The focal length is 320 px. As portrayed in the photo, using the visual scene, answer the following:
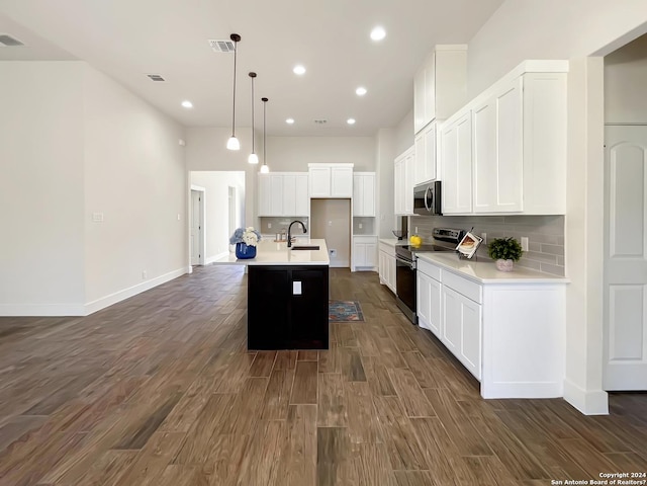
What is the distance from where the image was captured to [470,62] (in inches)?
152

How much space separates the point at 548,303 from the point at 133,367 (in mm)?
3408

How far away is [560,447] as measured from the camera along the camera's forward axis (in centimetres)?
180

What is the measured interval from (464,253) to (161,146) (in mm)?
6029

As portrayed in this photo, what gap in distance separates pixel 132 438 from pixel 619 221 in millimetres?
3503

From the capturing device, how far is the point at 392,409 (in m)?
2.18

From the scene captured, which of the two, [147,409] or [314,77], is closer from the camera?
[147,409]

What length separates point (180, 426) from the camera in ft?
6.57

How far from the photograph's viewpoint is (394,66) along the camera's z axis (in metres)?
4.45

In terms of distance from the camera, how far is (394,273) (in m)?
5.33

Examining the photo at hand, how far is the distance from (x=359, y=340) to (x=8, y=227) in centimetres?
481

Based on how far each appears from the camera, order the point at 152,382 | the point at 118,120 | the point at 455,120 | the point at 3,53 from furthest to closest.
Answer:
the point at 118,120, the point at 3,53, the point at 455,120, the point at 152,382

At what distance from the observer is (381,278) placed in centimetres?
655

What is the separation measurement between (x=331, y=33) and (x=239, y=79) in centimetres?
181

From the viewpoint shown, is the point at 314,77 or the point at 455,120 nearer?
the point at 455,120

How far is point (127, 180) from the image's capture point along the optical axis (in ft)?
17.3

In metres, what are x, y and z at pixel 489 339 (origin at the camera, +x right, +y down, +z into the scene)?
(1.19, 0.69, 2.28)

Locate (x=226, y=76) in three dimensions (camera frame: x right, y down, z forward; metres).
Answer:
(-1.43, -2.47, 4.73)

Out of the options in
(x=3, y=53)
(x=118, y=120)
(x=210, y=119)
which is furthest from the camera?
(x=210, y=119)

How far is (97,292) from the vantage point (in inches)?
181

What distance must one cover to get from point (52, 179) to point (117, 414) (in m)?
3.69

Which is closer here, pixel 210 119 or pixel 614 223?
pixel 614 223

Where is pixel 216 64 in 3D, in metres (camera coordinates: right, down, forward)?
(-1.46, -2.44, 4.37)
